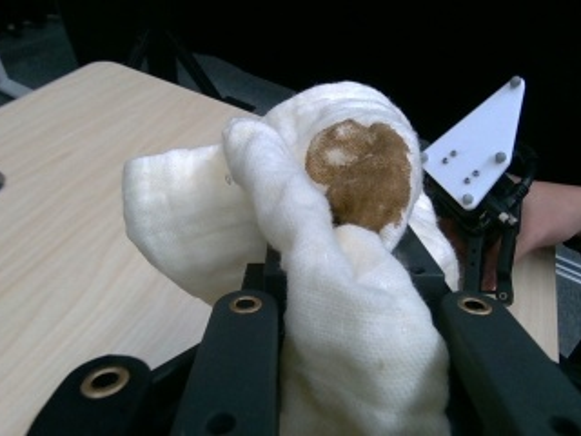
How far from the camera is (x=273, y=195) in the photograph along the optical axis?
89mm

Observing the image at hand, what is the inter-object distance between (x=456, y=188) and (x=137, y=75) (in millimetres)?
444

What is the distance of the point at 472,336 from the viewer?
2.51 inches

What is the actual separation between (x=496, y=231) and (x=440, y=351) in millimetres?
259

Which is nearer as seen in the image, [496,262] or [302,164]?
[302,164]

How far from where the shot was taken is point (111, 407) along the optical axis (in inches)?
2.12

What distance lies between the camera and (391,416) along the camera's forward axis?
6.3 cm

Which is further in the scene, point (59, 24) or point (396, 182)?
point (59, 24)

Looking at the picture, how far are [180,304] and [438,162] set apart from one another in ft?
0.707

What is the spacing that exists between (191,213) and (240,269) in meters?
0.025

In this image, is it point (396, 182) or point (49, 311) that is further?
point (49, 311)

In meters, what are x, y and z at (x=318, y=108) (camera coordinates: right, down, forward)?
(0.008, -0.029, 0.105)

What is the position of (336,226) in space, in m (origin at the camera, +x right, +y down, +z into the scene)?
(0.011, 0.002, 0.092)

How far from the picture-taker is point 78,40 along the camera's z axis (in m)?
1.365

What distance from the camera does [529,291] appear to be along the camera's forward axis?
0.352 metres

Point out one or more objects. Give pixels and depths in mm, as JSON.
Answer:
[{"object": "toy", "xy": [342, 273], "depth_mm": 71}]

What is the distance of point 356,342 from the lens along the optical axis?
6.5 centimetres

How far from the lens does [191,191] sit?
11.8cm
